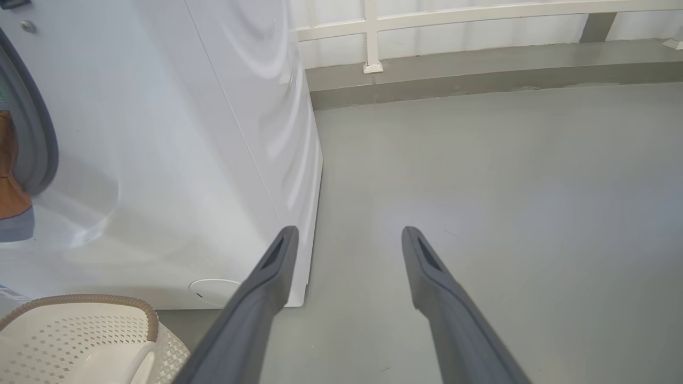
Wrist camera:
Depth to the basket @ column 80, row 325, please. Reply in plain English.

Estimated at 0.39 m.

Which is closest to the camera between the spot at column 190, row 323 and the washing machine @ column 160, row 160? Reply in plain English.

Should be the washing machine @ column 160, row 160.

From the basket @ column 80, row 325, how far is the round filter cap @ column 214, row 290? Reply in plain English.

0.24 m

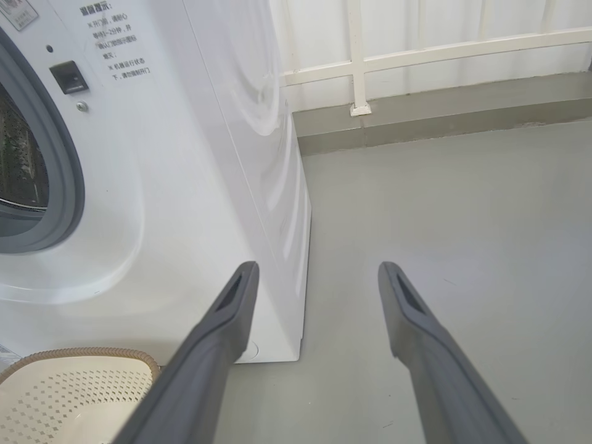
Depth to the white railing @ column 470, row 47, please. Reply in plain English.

Estimated at 0.88 m.

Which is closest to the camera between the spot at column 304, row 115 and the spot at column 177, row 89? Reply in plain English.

Should be the spot at column 177, row 89.

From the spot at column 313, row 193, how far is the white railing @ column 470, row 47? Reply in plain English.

0.67 m

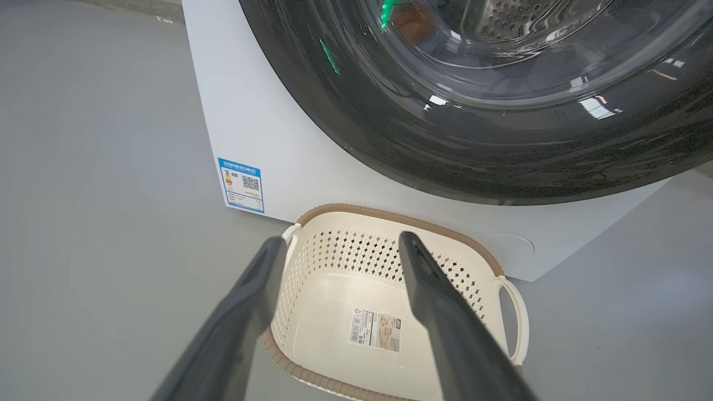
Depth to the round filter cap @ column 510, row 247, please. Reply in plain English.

Estimated at 0.47 m.

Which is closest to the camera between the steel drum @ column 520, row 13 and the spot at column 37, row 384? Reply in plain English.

Should be the steel drum @ column 520, row 13.

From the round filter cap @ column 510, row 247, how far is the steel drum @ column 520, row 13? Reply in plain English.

0.34 m

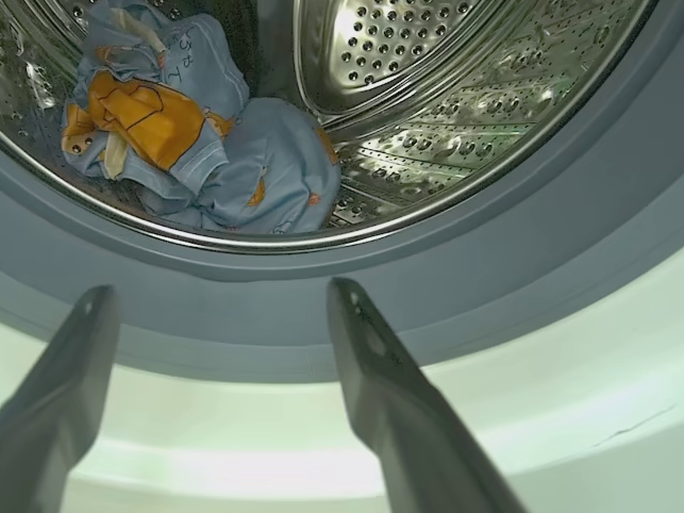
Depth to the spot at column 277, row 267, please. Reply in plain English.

Estimated at 0.28 m.

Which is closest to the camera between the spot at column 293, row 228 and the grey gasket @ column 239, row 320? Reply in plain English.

Should be the grey gasket @ column 239, row 320.

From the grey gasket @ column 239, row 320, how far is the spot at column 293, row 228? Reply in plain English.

0.15 m

